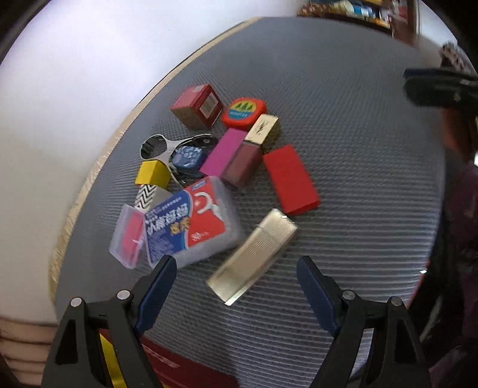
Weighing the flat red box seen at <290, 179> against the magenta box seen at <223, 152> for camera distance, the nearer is the flat red box.
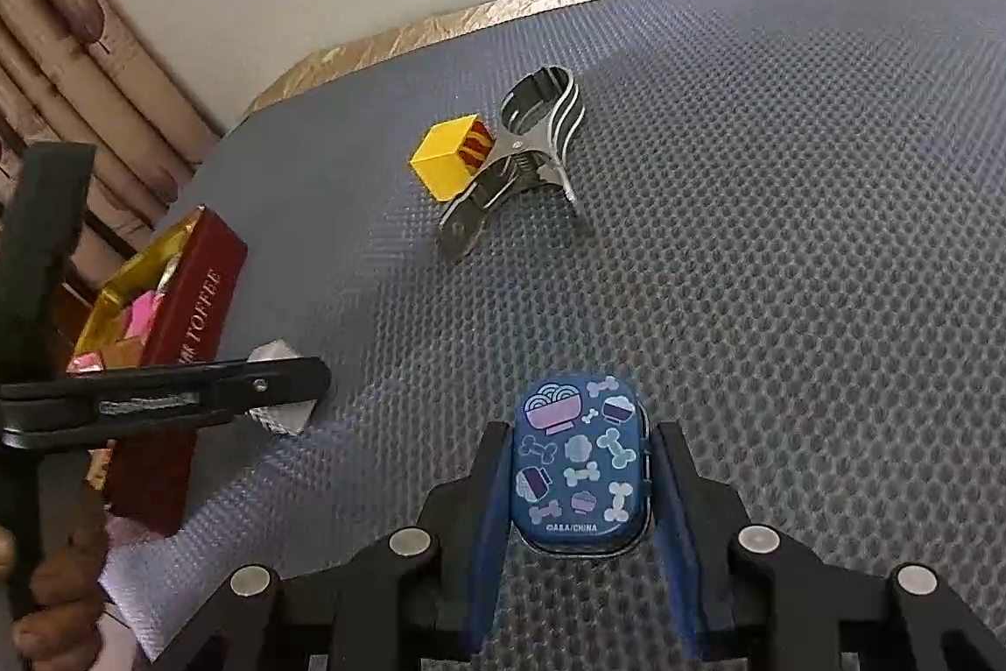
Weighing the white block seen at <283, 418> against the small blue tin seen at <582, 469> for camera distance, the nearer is the small blue tin.
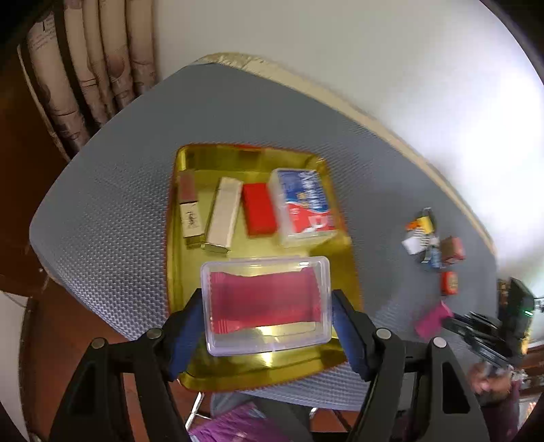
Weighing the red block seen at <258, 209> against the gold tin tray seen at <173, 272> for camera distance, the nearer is the gold tin tray.
